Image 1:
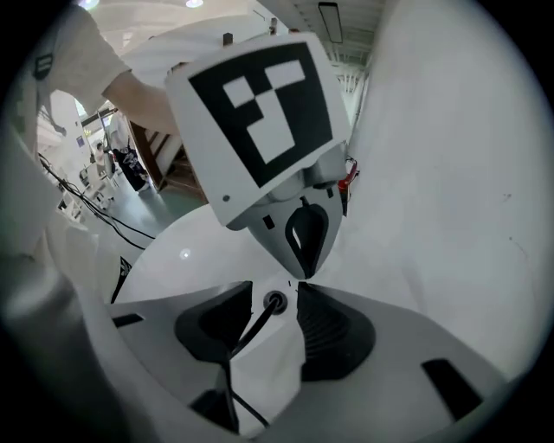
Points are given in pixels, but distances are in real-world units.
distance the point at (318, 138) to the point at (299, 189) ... 0.044m
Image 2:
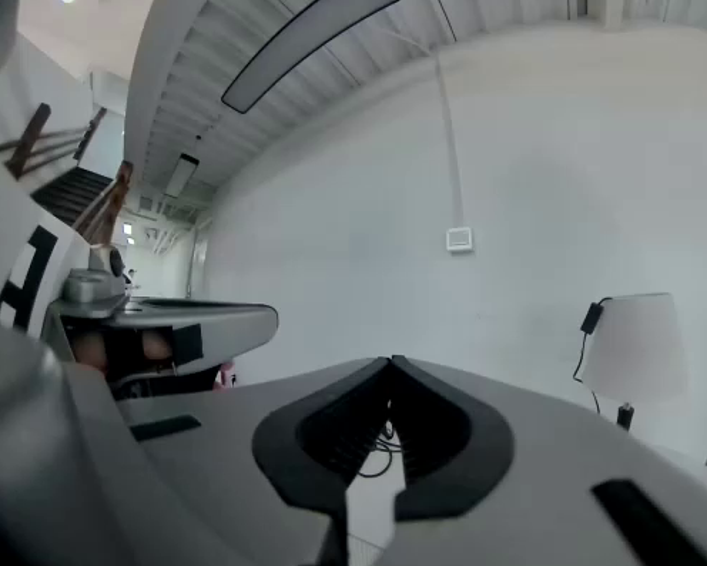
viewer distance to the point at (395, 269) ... 0.832m
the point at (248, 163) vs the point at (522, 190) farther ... The point at (248, 163)
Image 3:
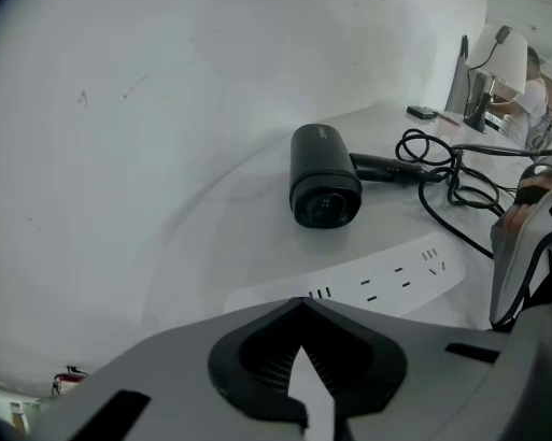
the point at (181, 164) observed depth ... 0.241m
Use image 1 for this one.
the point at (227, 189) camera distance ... 0.067m
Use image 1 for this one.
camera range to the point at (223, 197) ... 0.069m
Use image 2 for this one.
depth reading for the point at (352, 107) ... 1.114m
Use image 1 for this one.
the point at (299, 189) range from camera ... 0.107m
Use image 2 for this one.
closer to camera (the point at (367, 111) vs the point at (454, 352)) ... The point at (454, 352)
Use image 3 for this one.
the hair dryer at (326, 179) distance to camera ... 0.128m
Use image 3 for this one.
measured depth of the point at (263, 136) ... 0.278m
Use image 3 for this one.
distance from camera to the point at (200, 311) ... 0.153m
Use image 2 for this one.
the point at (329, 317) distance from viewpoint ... 1.041m
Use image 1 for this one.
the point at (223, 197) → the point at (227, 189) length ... 0.006m
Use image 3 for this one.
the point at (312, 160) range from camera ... 0.146m
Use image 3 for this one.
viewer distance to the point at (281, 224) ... 0.191m
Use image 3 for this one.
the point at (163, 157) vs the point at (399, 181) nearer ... The point at (399, 181)
